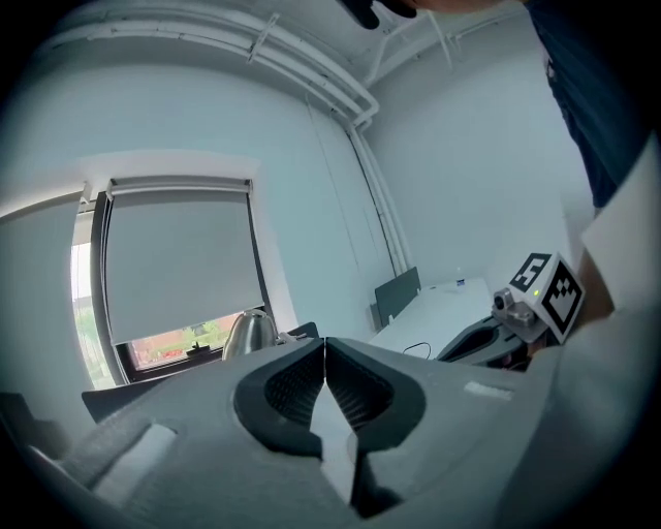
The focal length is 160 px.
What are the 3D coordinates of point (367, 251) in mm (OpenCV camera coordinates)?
(273, -84, 1120)

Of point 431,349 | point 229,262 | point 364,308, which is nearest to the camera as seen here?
point 431,349

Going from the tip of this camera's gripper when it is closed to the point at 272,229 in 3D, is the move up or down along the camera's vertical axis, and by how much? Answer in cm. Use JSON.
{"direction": "up", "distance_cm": 19.7}

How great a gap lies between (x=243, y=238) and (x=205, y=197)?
28.6cm

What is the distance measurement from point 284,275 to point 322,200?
536mm

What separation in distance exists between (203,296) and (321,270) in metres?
0.551

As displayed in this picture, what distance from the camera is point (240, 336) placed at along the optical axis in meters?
0.126

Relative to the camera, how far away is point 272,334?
0.143 meters

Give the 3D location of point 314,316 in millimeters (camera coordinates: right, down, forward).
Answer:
(-68, 238, 668)

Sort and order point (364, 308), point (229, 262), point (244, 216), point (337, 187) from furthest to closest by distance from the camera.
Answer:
point (337, 187)
point (364, 308)
point (244, 216)
point (229, 262)

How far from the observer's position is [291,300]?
24.11 inches

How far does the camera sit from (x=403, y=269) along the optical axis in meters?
1.328

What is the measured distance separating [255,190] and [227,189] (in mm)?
150

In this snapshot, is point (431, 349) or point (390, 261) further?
point (390, 261)

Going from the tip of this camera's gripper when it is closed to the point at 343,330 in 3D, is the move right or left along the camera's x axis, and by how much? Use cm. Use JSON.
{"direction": "right", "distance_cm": 6.2}

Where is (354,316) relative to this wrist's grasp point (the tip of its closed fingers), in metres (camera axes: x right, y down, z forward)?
(0.134, 0.254, 0.747)

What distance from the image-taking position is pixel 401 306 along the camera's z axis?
1.046m

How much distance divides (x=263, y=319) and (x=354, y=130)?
2.089m

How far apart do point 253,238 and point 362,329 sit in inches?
31.61

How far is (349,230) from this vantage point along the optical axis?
102.7cm

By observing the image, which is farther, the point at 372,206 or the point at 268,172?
the point at 372,206

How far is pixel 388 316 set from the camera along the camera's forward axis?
2.980 feet

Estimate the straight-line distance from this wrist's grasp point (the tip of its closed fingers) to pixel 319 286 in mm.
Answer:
630

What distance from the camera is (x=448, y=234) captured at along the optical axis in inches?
49.17

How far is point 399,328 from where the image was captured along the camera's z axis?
0.820m

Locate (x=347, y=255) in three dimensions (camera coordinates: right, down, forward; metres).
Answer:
(0.107, -0.045, 0.943)

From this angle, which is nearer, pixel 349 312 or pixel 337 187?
pixel 349 312
